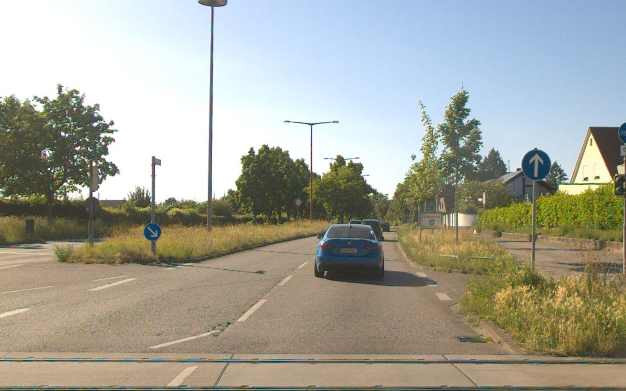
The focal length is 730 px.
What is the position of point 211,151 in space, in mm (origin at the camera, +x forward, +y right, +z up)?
(37667, -5176, 2156)

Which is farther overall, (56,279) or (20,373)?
(56,279)

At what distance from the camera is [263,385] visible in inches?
280

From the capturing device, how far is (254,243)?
38521 millimetres

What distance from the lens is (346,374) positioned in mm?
7503

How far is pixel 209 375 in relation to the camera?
7.52m

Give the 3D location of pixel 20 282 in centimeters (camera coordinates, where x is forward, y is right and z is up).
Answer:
(1789, -701, -201)

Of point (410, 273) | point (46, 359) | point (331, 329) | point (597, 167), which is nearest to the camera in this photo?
point (46, 359)

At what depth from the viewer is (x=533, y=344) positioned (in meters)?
9.06

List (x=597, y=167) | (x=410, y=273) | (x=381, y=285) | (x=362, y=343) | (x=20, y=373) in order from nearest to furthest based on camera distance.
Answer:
(x=20, y=373) → (x=362, y=343) → (x=381, y=285) → (x=410, y=273) → (x=597, y=167)

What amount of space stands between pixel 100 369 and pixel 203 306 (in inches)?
214

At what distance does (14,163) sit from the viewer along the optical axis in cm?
5471

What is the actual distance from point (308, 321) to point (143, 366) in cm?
388

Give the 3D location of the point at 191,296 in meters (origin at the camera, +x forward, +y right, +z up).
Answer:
(14.95, -2.47, -1.96)

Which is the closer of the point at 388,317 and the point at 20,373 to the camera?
the point at 20,373

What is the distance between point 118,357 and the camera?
854cm

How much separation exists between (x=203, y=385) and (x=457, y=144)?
21771mm

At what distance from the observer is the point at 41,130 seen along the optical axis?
5710 cm

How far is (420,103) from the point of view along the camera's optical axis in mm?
37286

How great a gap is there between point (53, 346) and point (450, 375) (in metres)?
5.03

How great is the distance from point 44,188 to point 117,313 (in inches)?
2143

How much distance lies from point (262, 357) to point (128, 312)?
14.7 feet

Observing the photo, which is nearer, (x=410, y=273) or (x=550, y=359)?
(x=550, y=359)
